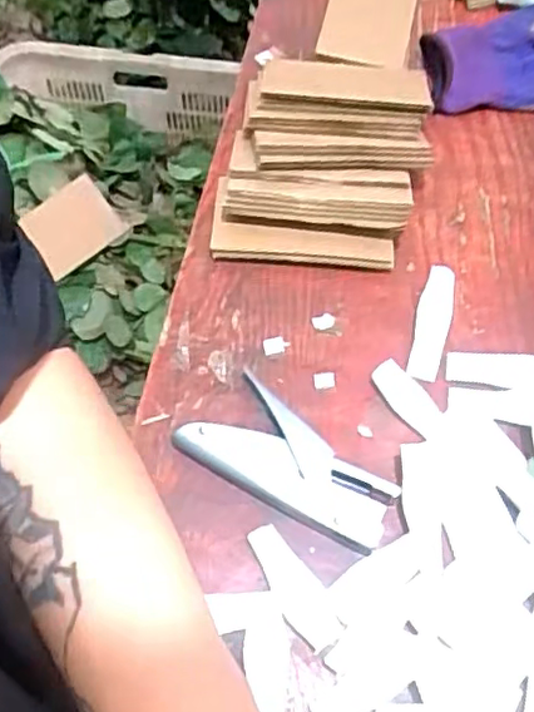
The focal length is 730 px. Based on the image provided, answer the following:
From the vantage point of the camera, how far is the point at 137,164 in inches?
39.09

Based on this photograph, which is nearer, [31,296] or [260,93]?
[31,296]

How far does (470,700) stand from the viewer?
427 millimetres

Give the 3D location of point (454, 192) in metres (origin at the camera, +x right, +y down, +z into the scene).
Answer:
(0.161, -0.138, 0.633)

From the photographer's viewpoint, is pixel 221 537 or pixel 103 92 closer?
pixel 221 537

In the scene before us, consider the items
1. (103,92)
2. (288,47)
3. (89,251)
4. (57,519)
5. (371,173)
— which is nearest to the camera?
(57,519)

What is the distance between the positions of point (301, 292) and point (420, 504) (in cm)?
19.5

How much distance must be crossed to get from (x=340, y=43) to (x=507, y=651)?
64.5cm

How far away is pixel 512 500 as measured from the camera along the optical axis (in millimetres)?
484

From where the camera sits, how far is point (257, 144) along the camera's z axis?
60.0cm

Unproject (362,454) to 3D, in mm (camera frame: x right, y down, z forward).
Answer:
(70, 72, 522)

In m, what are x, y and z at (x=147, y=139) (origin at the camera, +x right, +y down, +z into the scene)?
(-0.157, -0.285, 1.033)

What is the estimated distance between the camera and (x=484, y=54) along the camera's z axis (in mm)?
676

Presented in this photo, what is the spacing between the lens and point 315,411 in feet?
1.758

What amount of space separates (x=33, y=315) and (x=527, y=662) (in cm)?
36.0

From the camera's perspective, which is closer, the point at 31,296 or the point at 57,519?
the point at 57,519

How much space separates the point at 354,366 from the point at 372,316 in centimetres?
4.8

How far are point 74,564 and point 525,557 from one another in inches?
13.12

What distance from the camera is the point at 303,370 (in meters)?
0.546

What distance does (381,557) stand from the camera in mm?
470

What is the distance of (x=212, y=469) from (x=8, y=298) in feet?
0.869

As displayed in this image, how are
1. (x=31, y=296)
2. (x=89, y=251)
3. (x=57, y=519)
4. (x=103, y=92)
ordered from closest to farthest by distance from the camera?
(x=57, y=519)
(x=31, y=296)
(x=89, y=251)
(x=103, y=92)

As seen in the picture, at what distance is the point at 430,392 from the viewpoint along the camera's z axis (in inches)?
21.29
